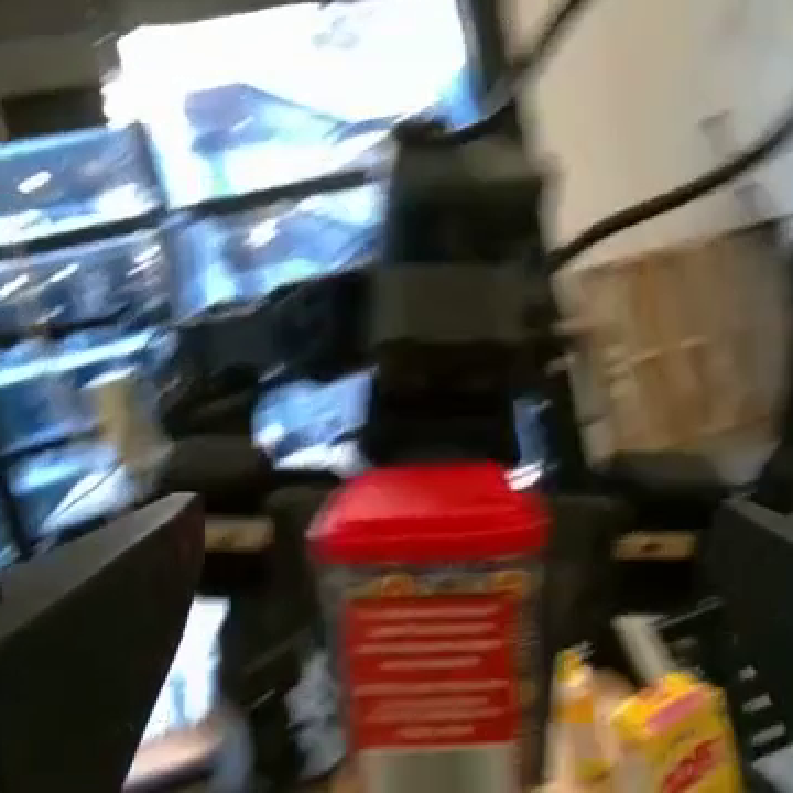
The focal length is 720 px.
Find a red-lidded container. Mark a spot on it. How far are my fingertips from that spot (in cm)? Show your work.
Where the fingertips would meet: at (453, 528), depth ≈ 11.0 cm
Red-lidded container: at (428, 538), depth ≈ 14.1 cm
Ahead = object depth − fingertip depth = 14.1 − 11.0 = 3.1 cm
Right of the fingertips ≈ -0.2 cm
Down from the fingertips ≈ 0.8 cm
Distance = √(ahead² + right² + down²) = √(3.1² + (-0.2)² + 0.8²) = 3.2 cm
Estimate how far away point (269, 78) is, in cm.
307.5
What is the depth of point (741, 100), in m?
3.032
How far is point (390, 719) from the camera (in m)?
0.147
